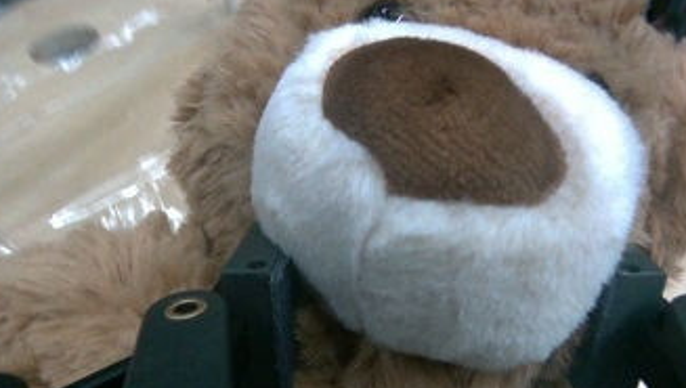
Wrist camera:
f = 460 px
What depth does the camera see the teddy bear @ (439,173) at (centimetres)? 6.9 centimetres
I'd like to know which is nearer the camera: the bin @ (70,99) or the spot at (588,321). the spot at (588,321)
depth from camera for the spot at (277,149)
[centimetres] 8.0 centimetres
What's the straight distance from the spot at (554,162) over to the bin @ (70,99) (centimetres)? 33.9 centimetres
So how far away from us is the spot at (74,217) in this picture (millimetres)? 258 millimetres
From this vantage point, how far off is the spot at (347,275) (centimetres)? 7.5 centimetres
